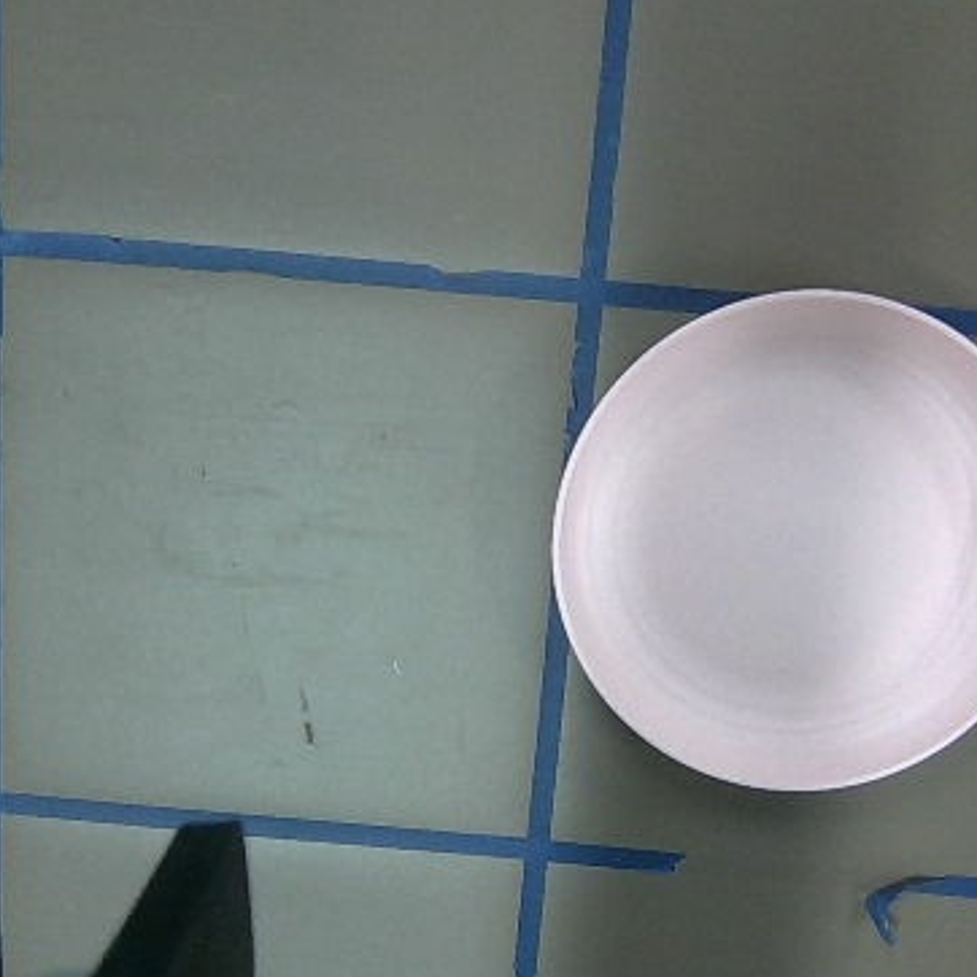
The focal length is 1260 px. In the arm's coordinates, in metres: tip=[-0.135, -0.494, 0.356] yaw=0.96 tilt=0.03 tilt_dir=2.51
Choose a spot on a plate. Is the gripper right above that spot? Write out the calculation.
Plate: at (811, 508)
Going straight down, the gripper lands at: (584, 491)
Gap right in the image ≈ 0.092 m
Gap up in the image ≈ -0.010 m
Image right, in the arm's axes = (cos(yaw), sin(yaw)) = (cos(0.96), sin(0.96)) = (0.574, 0.819)
Image up, in the arm's axes = (-sin(yaw), cos(yaw)) = (-0.819, 0.574)
Move = gap right × image right + gap up × image up = 0.092 × (0.574, 0.819) + (-0.010) × (-0.819, 0.574) = (0.061, 0.070) m
New position = tip + move = (-0.135, -0.494) + (0.061, 0.070) = (-0.074, -0.424) m
Distance to move = √(0.061² + 0.070²) = 0.093 m
Lined up (within 0.02 m)? 0.093 ≥ 0.02, so no
